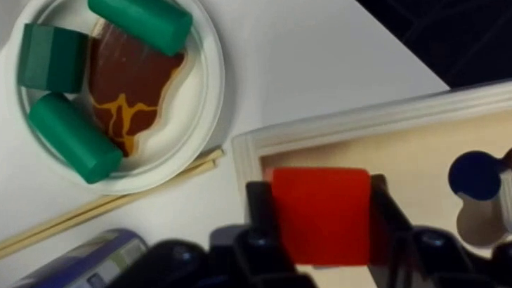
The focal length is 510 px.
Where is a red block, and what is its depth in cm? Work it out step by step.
Position in the image: (323, 194)
Endpoints: (321, 168), (321, 265)
Span in the image = 265 - 168 = 97 px
Physical span ~ 3.0 cm
Depth = focal length * physical span / span in the image = 510 * 3.0 / 97 = 15.8 cm
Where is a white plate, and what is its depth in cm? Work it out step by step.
Position in the image: (173, 140)
Endpoints: (28, 4), (204, 147)
Span in the image = sqrt((204 - 28)**2 + (147 - 4)**2) = 227 px
Physical span ~ 15.1 cm
Depth = focal length * physical span / span in the image = 510 * 15.1 / 227 = 33.9 cm
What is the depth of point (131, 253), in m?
0.332
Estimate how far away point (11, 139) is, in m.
0.371
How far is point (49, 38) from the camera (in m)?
0.317
